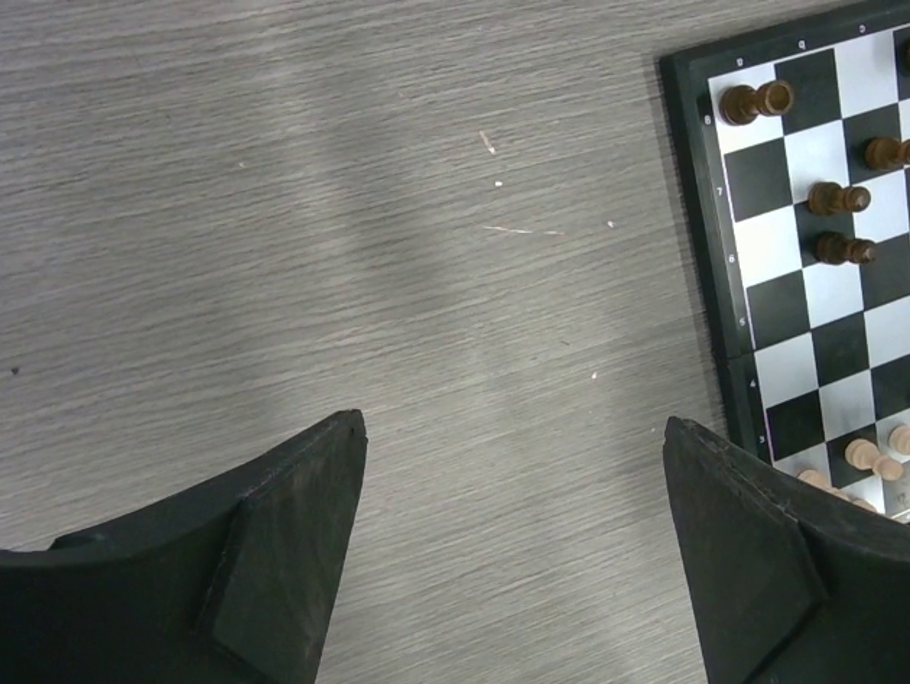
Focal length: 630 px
For the board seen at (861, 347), what's the left/right correction for the gripper in cm? Count left as positive. -> -18.0
I want to know how far the board is from the camera. (in cm) -> 32.3
